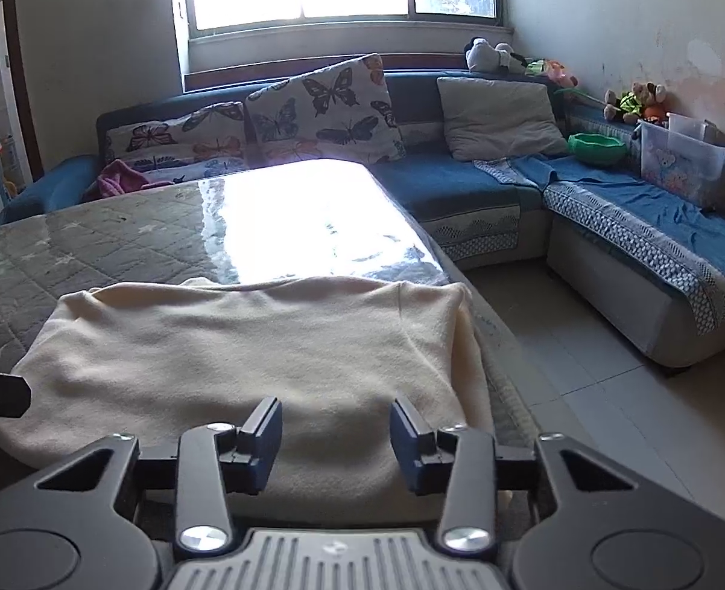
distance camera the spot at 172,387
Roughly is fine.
around 21 cm
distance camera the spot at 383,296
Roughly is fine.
around 26 cm
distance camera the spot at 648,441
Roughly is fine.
around 93 cm
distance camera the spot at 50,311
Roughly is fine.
around 31 cm
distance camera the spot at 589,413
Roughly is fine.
around 104 cm
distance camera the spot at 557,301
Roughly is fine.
around 149 cm
